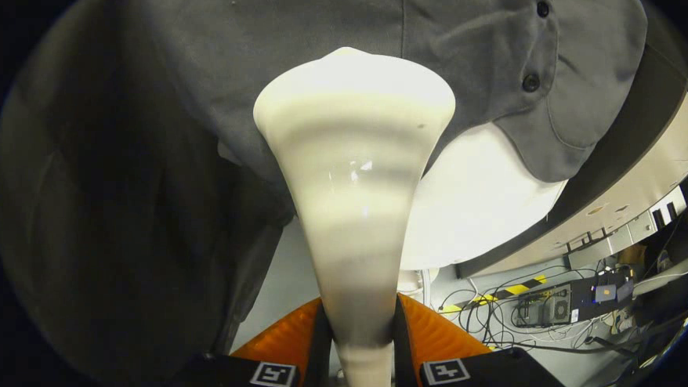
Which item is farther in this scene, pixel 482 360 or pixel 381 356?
pixel 381 356

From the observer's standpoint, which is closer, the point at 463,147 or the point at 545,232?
the point at 463,147

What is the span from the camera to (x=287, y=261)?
115.4cm

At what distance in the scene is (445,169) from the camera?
220mm

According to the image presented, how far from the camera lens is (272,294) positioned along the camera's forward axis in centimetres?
110.2

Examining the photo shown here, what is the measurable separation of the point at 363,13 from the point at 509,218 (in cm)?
31.9

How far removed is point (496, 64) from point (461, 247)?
0.285 meters

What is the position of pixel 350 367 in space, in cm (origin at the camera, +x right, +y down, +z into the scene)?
(0.2, 10.9, 11.0)

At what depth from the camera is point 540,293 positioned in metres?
0.776

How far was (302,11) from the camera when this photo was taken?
0.347 ft

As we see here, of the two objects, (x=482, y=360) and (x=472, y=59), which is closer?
(x=482, y=360)

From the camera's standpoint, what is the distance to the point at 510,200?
0.857 feet

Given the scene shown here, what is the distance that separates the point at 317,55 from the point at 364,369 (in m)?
0.206

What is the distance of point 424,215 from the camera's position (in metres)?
0.274

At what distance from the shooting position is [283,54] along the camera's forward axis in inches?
5.05

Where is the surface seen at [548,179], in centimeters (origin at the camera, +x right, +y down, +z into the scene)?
(23.1, -1.9, 22.5)

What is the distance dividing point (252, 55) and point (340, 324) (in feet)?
0.585
